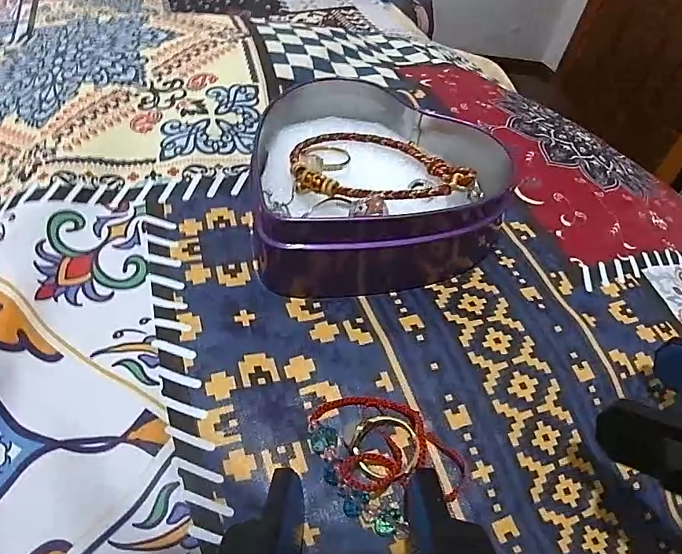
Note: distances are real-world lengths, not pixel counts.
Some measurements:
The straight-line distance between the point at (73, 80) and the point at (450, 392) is 24.2 cm.
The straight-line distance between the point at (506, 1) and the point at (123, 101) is 193.6 cm.
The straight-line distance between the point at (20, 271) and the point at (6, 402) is 5.3 cm.
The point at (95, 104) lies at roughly 20.8 cm from the camera.
